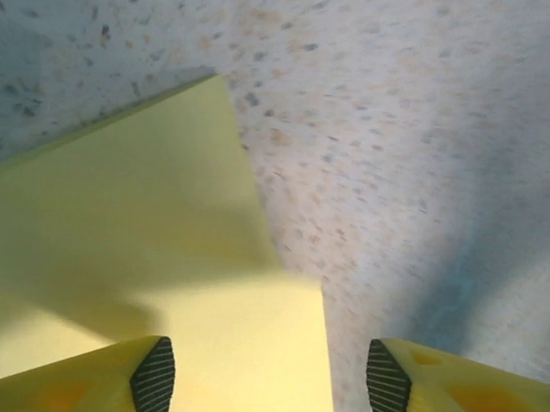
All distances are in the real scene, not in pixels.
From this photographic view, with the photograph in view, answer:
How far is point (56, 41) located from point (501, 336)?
358 mm

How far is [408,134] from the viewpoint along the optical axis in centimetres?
17.2

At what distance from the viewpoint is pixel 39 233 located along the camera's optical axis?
94 millimetres

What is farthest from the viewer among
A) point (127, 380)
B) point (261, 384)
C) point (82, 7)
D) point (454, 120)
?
point (454, 120)

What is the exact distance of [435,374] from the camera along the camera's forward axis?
0.070 metres

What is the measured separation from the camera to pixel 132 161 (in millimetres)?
103

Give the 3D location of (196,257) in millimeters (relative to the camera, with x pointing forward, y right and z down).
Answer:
(122, -24, 16)

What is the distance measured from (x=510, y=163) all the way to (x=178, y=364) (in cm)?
22.3

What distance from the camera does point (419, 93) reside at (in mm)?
169

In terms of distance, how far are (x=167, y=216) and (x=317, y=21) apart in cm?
7.8

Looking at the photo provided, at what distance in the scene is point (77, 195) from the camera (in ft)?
0.317

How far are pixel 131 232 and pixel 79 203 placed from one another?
0.052ft

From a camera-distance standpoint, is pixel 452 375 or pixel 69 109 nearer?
pixel 452 375

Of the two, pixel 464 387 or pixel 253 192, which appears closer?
pixel 464 387

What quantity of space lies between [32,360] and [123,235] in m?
0.040

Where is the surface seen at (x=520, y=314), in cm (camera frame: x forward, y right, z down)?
(33.2, 20.7, 9.2)

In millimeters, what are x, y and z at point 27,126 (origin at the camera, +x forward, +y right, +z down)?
(87, -56, -18)

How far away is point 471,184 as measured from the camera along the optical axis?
0.721 feet

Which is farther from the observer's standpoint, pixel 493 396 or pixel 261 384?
pixel 261 384

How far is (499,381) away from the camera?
0.222 feet

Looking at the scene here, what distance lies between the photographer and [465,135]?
202 mm

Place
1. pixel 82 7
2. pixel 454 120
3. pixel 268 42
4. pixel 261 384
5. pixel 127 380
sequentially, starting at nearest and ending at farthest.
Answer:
pixel 127 380
pixel 82 7
pixel 268 42
pixel 261 384
pixel 454 120

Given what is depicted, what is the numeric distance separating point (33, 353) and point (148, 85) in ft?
0.250
